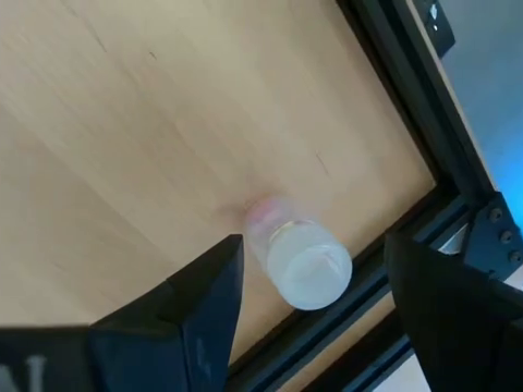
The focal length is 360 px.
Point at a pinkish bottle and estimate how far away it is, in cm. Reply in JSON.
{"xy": [296, 261], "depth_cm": 13.8}
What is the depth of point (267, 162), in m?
0.184
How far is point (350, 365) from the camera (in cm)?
22.8
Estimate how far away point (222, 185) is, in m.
0.180
